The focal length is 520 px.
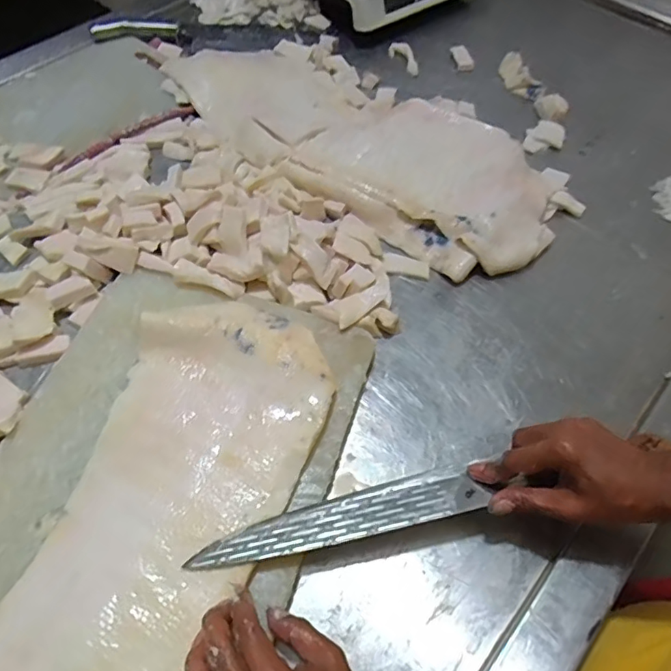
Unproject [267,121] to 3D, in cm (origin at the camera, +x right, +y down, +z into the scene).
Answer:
(-9.1, -28.7, 69.6)

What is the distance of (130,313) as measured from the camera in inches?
21.52

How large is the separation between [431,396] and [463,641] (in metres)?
0.217

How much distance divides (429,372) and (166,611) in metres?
0.324

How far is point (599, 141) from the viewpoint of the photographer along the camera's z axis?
2.420 feet

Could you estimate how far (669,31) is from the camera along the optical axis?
905mm

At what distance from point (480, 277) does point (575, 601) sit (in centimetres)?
34.0

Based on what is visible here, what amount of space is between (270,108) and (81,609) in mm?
614

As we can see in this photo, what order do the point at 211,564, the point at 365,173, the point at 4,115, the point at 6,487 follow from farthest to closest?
the point at 4,115 > the point at 365,173 > the point at 6,487 > the point at 211,564

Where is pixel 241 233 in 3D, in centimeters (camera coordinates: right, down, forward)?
(-10.3, -11.2, 56.8)

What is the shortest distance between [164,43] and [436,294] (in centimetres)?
62.0

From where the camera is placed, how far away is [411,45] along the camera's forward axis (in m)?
0.823

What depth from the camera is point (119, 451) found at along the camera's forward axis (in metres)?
0.454

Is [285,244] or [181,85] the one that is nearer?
[285,244]

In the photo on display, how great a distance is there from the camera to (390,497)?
0.440 metres

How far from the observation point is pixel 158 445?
45.9 centimetres

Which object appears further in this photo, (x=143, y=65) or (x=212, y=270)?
(x=143, y=65)

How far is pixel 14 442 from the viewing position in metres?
0.474

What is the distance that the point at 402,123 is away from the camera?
0.641 metres

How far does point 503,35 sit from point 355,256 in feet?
2.375

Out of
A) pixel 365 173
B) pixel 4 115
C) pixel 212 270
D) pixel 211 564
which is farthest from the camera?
pixel 4 115

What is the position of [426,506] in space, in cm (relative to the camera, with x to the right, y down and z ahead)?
(7.6, 14.3, 43.3)

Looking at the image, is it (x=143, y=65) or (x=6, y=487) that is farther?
(x=143, y=65)
